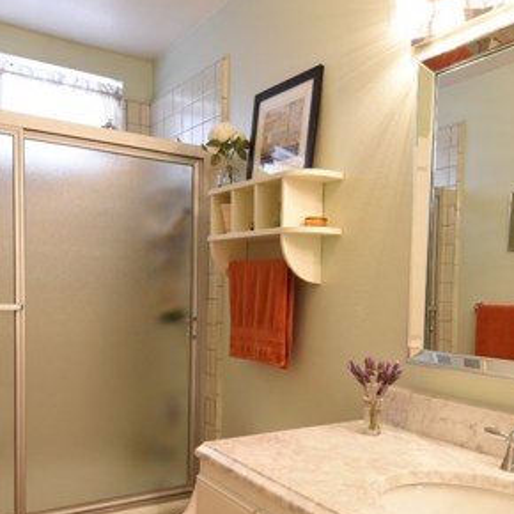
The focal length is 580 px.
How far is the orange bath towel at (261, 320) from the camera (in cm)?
197.6
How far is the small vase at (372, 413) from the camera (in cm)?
143.4
